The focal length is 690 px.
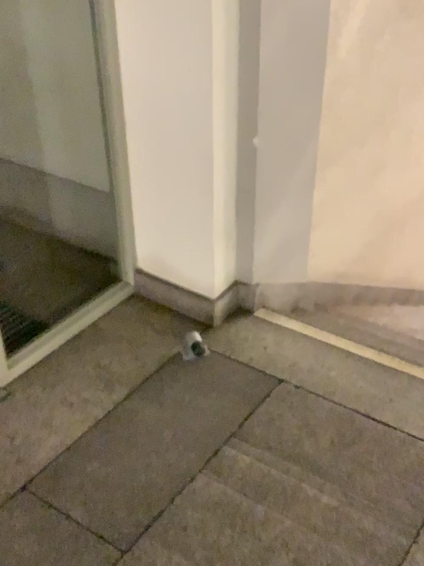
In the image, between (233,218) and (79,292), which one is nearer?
(233,218)

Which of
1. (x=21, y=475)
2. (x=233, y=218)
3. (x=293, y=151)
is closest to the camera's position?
(x=21, y=475)

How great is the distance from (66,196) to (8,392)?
3.18ft

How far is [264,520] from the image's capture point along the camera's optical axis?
1714 millimetres

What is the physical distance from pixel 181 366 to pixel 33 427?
0.51 metres

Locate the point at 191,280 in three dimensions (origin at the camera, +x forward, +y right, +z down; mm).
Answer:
(2396, -72, -10)

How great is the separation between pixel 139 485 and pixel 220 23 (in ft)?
4.16

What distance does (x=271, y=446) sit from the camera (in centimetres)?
193

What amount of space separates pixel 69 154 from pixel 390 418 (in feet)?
5.05

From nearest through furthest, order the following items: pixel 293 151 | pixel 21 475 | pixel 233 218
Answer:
pixel 21 475, pixel 233 218, pixel 293 151

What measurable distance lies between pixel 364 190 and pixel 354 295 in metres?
0.53

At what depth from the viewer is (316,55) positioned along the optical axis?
2361mm

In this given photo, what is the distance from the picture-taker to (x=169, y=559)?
162cm

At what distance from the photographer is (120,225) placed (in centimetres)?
243

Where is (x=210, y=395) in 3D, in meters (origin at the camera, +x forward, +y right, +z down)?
(2.12, 0.00, 0.35)

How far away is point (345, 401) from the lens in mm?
2086

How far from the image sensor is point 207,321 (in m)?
2.43

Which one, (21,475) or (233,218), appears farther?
(233,218)

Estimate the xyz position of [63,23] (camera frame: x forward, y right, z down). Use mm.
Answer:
(2369, -509, -886)

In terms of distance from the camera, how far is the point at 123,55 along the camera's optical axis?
2.12m

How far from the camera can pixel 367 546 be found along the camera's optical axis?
1.65 metres

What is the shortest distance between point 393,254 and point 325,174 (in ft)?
4.61

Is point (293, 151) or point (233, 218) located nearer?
point (233, 218)
